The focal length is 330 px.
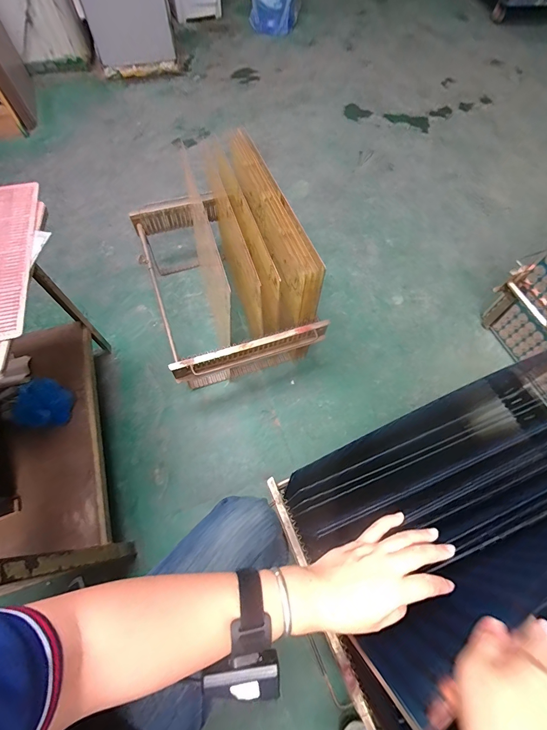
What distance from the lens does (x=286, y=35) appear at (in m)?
1.95

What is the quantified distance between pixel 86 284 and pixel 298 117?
1227mm

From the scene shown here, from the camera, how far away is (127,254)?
118.0cm

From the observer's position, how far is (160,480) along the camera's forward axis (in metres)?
0.86

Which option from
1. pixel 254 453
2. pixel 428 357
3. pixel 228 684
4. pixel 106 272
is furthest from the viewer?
pixel 106 272

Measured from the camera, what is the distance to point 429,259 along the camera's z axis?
122.5 cm

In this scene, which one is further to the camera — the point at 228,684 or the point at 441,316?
the point at 441,316

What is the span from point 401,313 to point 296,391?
463mm

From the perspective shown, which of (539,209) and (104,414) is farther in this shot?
(539,209)

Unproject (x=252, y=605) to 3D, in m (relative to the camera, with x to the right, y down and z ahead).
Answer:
(-0.019, 0.216, 0.299)

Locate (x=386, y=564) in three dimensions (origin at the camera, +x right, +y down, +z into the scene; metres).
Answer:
(0.113, 0.199, 0.332)

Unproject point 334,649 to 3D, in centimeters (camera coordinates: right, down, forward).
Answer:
(10.1, 46.8, 54.7)

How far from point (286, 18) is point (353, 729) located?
3023 millimetres

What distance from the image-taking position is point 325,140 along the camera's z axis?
1491mm

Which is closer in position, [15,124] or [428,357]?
[428,357]

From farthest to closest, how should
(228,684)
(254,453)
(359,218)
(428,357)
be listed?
1. (359,218)
2. (428,357)
3. (254,453)
4. (228,684)

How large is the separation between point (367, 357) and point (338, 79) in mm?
1587

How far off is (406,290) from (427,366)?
0.30 meters

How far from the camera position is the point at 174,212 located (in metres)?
1.03

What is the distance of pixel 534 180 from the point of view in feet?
4.67

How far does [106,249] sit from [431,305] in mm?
1146

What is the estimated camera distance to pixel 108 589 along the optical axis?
276 mm

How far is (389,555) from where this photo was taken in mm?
340
